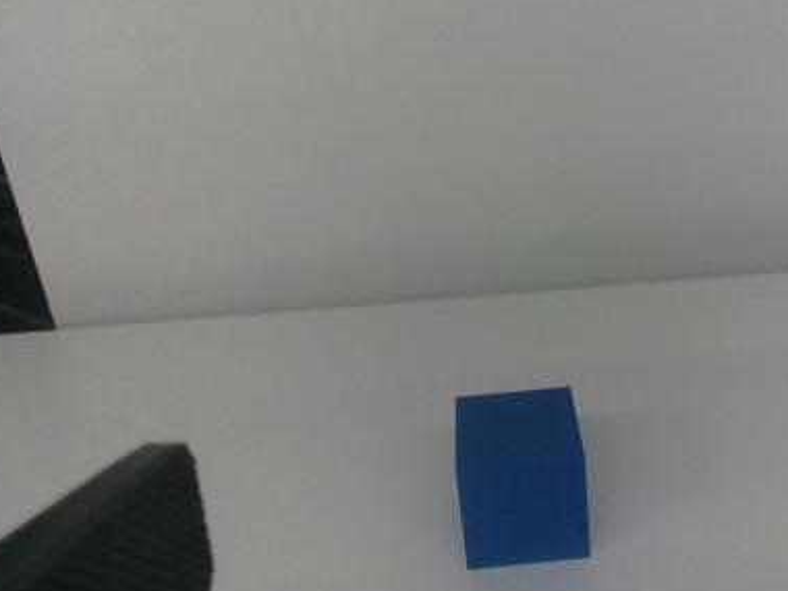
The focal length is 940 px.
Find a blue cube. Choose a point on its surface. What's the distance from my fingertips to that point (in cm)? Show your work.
Where the fingertips would meet: at (563, 510), depth ~ 11.9 cm
Blue cube: at (521, 473), depth ~ 35.4 cm
Ahead = object depth - fingertip depth = 35.4 - 11.9 = 23.5 cm
Right of the fingertips ~ -0.8 cm
Down from the fingertips ~ 4.7 cm
Distance = sqrt(ahead**2 + right**2 + down**2) = sqrt(23.5**2 + (-0.8)**2 + 4.7**2) = 24.0 cm
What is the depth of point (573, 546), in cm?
37.3
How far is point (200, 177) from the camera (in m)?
0.587
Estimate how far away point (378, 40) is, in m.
0.560
